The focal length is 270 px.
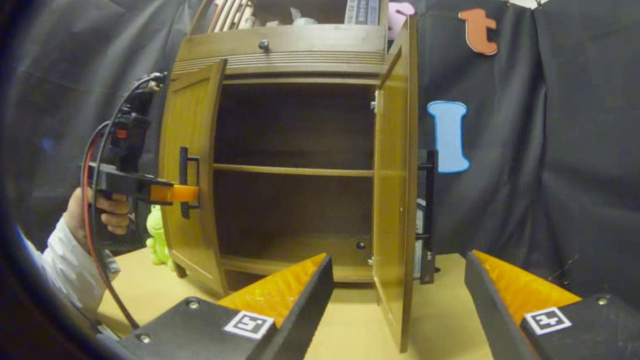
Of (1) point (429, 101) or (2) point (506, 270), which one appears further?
(1) point (429, 101)

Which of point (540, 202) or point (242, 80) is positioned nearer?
point (242, 80)

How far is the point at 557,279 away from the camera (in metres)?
0.654

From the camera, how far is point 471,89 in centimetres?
85.4

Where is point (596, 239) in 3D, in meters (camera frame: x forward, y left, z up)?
(0.485, -0.881, -0.286)

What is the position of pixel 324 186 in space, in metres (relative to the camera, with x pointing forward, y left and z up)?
(0.932, -0.015, -0.027)

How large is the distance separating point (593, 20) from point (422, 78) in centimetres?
81.5

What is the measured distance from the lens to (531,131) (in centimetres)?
79.1

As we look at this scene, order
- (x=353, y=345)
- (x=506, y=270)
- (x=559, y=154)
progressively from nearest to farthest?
(x=506, y=270), (x=353, y=345), (x=559, y=154)

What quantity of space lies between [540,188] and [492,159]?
0.284 meters

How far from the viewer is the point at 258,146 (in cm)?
92.9

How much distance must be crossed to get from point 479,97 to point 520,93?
196 millimetres

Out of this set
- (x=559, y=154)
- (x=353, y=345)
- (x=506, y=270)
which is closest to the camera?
(x=506, y=270)

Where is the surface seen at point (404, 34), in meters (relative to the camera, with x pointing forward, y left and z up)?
(0.267, -0.095, 0.206)

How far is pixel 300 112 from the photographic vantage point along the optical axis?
35.39 inches

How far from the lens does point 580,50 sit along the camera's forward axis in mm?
490

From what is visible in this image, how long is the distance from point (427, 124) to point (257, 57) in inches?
26.89

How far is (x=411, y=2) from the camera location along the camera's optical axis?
86.0cm

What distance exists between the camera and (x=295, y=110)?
2.954 ft

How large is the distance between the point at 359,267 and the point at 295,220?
36.5 centimetres

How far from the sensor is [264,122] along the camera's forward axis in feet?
3.009

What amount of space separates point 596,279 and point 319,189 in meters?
1.088

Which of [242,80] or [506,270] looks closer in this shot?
[506,270]
